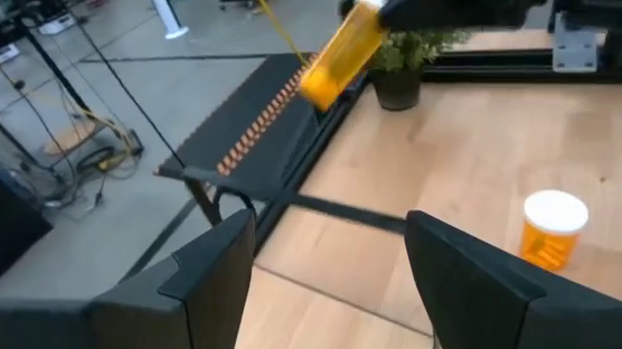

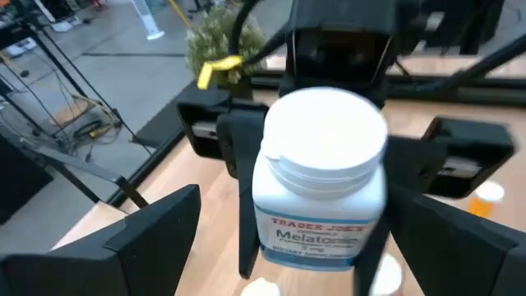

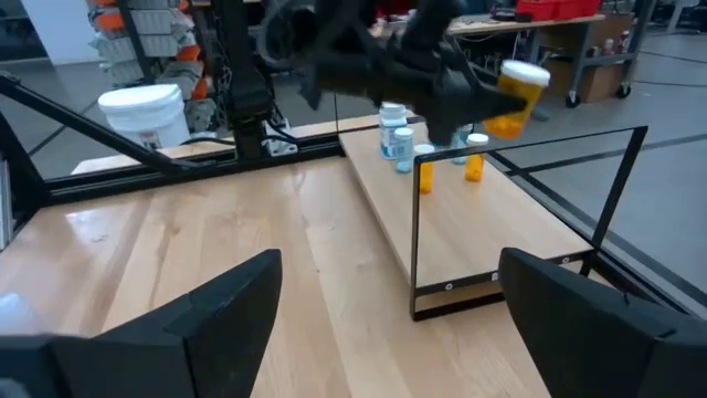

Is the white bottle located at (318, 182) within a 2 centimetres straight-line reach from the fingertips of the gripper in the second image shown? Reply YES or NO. NO
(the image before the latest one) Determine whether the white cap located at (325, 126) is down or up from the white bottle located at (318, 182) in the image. up
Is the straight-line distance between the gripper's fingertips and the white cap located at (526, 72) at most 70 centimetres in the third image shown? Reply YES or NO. YES
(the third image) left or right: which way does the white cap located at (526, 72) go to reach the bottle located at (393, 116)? left
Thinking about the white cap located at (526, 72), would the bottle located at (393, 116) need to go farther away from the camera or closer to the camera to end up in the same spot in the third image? closer
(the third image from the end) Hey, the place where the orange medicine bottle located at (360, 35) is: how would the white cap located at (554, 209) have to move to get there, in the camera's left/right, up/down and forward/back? 18.6 centimetres left / 10.3 centimetres up / 12.0 centimetres back
